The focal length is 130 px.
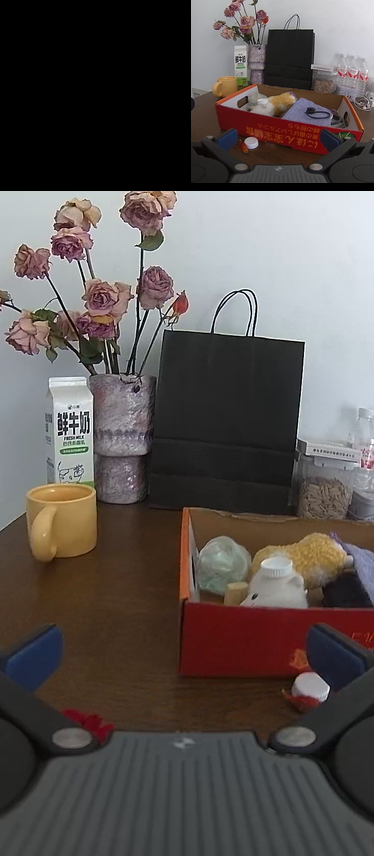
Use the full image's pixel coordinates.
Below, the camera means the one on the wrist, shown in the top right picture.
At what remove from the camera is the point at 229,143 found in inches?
3.97

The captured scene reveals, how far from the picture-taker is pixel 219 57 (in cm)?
92.2

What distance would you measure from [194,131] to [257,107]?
0.616 ft

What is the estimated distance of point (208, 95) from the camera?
0.536m

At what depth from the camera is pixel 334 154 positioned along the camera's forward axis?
0.063 m

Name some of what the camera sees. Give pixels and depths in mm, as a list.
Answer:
- red box (279, 128): 236 mm
- half-hidden white cap (251, 143): 244 mm

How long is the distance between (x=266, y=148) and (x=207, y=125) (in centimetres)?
18.7

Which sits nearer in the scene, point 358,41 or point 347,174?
point 347,174

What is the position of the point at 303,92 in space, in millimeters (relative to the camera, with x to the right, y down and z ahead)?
(71, 4, 437)

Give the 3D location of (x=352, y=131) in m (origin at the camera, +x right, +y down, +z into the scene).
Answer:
(0.127, 0.070, 0.197)

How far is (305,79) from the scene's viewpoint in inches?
24.80

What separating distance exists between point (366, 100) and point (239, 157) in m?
0.604

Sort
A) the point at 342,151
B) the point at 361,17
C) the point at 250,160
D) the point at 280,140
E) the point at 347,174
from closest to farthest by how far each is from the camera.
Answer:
the point at 347,174, the point at 342,151, the point at 250,160, the point at 280,140, the point at 361,17

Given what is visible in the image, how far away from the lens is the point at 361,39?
1.891ft

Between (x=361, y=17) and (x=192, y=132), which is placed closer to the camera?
(x=192, y=132)

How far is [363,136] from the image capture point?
0.290 meters

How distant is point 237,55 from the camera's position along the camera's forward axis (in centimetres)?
66.1

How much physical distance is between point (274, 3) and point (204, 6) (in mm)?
770
